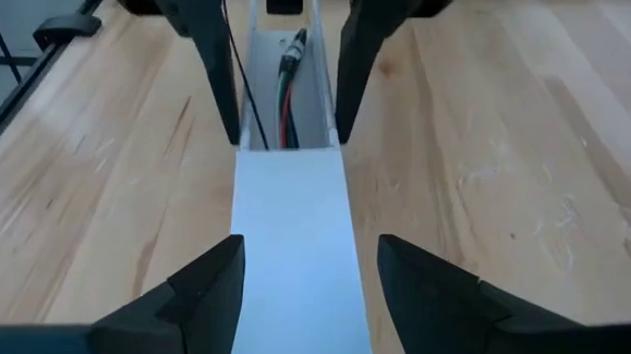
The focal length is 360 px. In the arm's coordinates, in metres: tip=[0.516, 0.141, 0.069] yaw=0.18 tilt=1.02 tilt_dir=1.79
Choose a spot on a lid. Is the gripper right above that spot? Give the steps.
Lid: at (293, 251)
Going straight down, the gripper lands at: (315, 289)
Gap right in the image ≈ -0.007 m
Gap up in the image ≈ 0.016 m
Image right, in the arm's axes = (cos(yaw), sin(yaw)) = (cos(0.18), sin(0.18)) = (0.984, 0.179)
Image up, in the arm's axes = (-sin(yaw), cos(yaw)) = (-0.179, 0.984)
Move = gap right · image right + gap up · image up = -0.007 · (0.984, 0.179) + 0.016 · (-0.179, 0.984) = (-0.010, 0.014) m
Target = tip + move = (0.516, 0.141) + (-0.010, 0.014) = (0.506, 0.155) m
Length of the move = √((-0.010)² + 0.014²) = 0.017 m
Lined up (within 0.02 m)? 0.017 < 0.02, so yes
